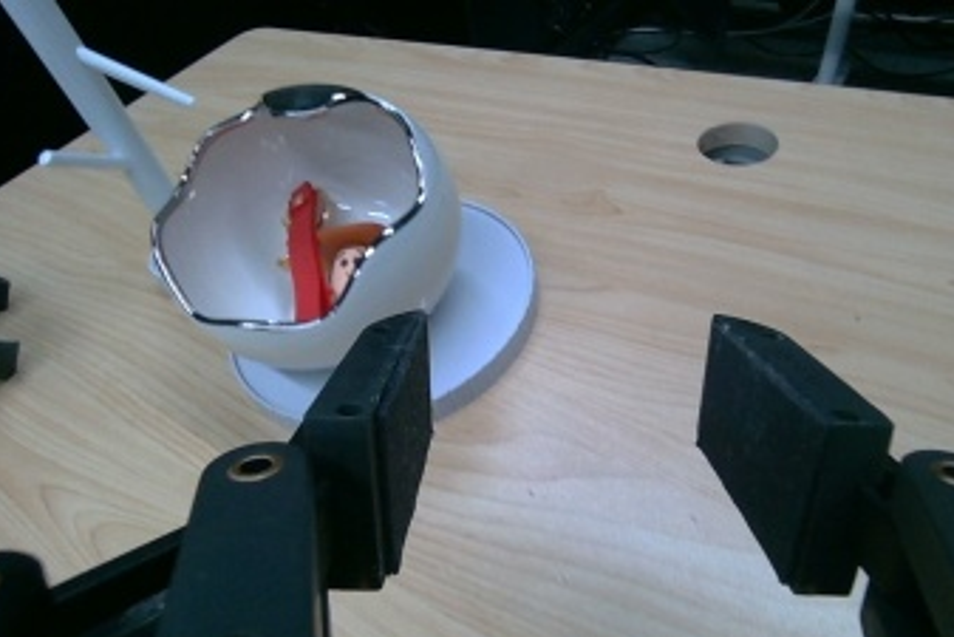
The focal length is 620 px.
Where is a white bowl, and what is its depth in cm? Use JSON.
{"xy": [324, 134], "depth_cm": 31.7}
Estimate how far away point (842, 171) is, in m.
0.366
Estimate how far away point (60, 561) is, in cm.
27.2
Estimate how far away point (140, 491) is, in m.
0.290
